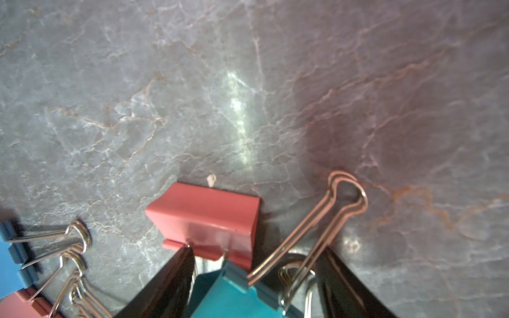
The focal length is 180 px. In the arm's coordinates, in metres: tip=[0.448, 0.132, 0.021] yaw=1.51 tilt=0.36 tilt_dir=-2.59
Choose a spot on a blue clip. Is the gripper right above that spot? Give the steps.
Blue clip: pixel (230, 298)
Spot straight below the gripper: (252, 258)
Error right in the picture: about -0.006 m
Error up in the picture: about -0.006 m
Picture right, in the arm's axes = (cos(yaw), sin(yaw)) = (cos(1.51), sin(1.51)) = (0.061, 0.998)
Picture up, in the arm's axes = (-sin(yaw), cos(yaw)) = (-0.998, 0.061)
Move = error right * picture right + error up * picture up = -0.006 * (0.061, 0.998) + (-0.006) * (-0.998, 0.061) = (0.006, -0.006) m
New position = tip + move = (0.448, 0.132) + (0.006, -0.006) = (0.454, 0.126) m
Distance to move = sqrt(0.006^2 + (-0.006)^2) = 0.008 m
Lined up (within 0.02 m)? 0.008 < 0.02, so yes
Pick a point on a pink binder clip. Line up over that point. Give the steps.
Pink binder clip: pixel (205, 217)
Spot straight below the gripper: (252, 258)
Error right in the picture: about -0.019 m
Error up in the picture: about 0.027 m
Picture right, in the arm's axes = (cos(yaw), sin(yaw)) = (cos(1.51), sin(1.51)) = (0.061, 0.998)
Picture up, in the arm's axes = (-sin(yaw), cos(yaw)) = (-0.998, 0.061)
Move = error right * picture right + error up * picture up = -0.019 * (0.061, 0.998) + 0.027 * (-0.998, 0.061) = (-0.028, -0.017) m
New position = tip + move = (0.448, 0.132) + (-0.028, -0.017) = (0.420, 0.115) m
Distance to move = sqrt((-0.028)^2 + (-0.017)^2) = 0.033 m
Lined up already (within 0.02 m)? 0.033 >= 0.02, so no
